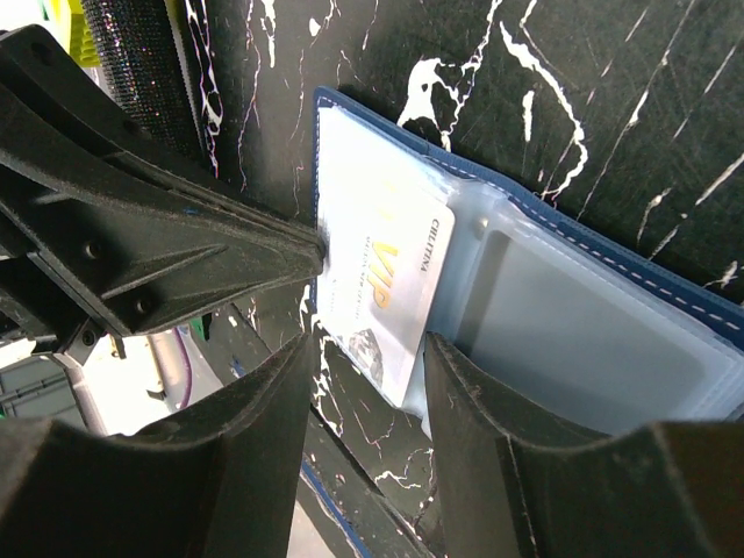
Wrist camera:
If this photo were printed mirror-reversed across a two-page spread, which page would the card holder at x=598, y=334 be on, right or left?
left
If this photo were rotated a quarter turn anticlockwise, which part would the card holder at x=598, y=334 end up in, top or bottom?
top
